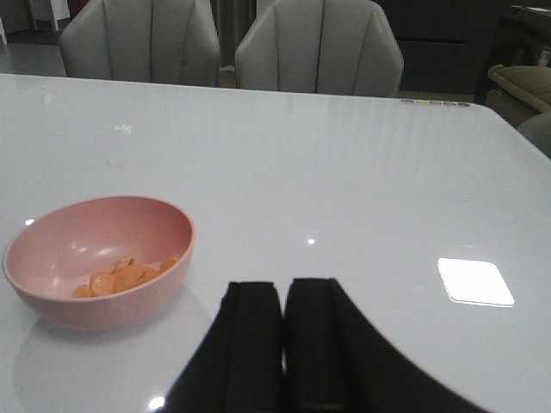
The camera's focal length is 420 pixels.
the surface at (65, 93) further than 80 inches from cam No
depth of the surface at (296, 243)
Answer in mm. Roughly 427 millimetres
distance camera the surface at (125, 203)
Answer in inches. Roughly 15.3 inches
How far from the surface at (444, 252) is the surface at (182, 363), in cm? Roughly 27.3 centimetres
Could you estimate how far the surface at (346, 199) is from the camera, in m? Roughly 0.510 metres
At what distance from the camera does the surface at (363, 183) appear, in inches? Roughly 21.4 inches
